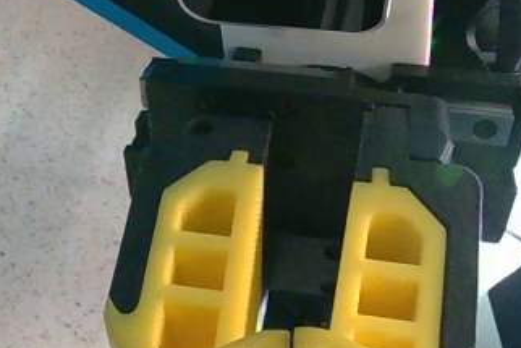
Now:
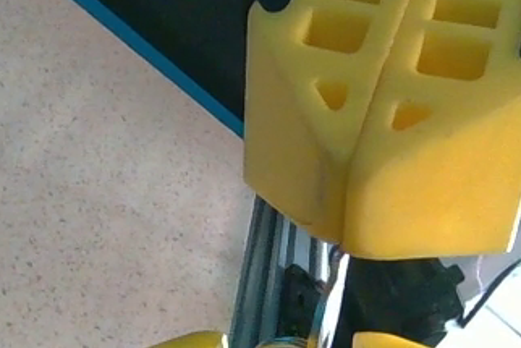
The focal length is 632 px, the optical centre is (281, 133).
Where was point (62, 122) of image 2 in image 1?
[20, 100]
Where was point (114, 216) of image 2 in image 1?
[84, 188]
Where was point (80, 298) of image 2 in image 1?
[57, 278]
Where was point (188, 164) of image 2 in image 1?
hidden
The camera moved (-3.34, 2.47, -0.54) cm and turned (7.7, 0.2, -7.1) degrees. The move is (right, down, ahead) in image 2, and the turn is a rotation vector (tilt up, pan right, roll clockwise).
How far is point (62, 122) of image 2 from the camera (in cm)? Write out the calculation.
Same point in image 1: (20, 100)
Lens distortion: small
Without the rotation = (20, 100) rotated by (-7.7, -0.2, 7.1) degrees = (19, 153)
Disparity in x = 19 - 62 = -43 px
Pixels from centre = 19 - 281 = -262 px
Depth = (focal length * move right - pixels from centre * move ahead) / disparity = (632 * (-3.34) - (-262) * (-0.54)) / (-43) = (-2110.88 - 141.48) / (-43) = -2252.36 / (-43) = 52.4 cm
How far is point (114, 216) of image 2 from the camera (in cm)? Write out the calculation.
Same point in image 1: (84, 188)
Lens distortion: small
Without the rotation = (84, 188) rotated by (-7.7, -0.2, 7.1) degrees = (67, 249)
Disparity in x = 67 - 114 = -47 px
Pixels from centre = 67 - 281 = -214 px
Depth = (focal length * move right - pixels from centre * move ahead) / disparity = (632 * (-3.34) - (-214) * (-0.54)) / (-47) = (-2110.88 - 115.56) / (-47) = -2226.44 / (-47) = 47.4 cm
